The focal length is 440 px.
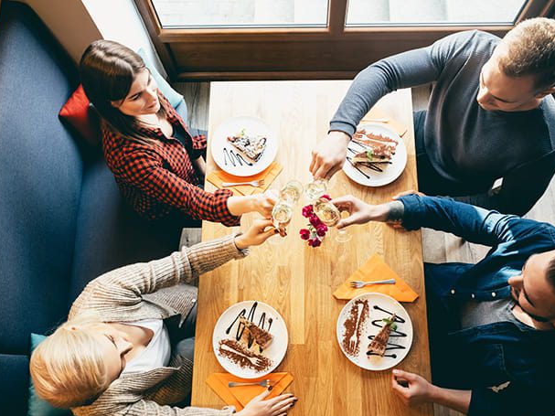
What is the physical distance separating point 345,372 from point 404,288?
38 cm

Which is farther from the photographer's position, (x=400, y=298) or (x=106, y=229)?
(x=106, y=229)

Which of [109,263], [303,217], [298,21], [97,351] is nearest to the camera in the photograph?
[97,351]

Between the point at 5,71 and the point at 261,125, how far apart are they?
1162mm

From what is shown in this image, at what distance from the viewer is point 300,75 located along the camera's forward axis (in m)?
3.01

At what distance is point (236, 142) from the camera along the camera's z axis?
1.87 m

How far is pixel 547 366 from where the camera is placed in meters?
1.50

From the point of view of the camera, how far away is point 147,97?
181cm

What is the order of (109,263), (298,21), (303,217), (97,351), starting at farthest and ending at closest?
(298,21) > (109,263) > (303,217) > (97,351)

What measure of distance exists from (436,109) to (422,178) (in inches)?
15.7

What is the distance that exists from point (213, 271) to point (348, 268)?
0.53m

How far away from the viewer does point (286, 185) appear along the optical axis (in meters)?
1.77

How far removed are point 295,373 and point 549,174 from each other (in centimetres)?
126

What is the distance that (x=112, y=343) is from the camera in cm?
153

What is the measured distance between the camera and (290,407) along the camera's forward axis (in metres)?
1.61

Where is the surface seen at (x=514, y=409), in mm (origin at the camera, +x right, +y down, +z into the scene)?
(813, 690, 1534)

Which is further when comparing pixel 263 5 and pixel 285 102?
pixel 263 5

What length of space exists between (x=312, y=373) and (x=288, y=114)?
3.44 feet

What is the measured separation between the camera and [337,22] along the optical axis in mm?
2559

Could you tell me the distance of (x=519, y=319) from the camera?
5.14ft

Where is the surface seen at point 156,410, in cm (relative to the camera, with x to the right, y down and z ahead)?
(-44, 74, 166)

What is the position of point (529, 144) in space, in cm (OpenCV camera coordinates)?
(98, -24, 170)

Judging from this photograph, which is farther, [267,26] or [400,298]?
[267,26]
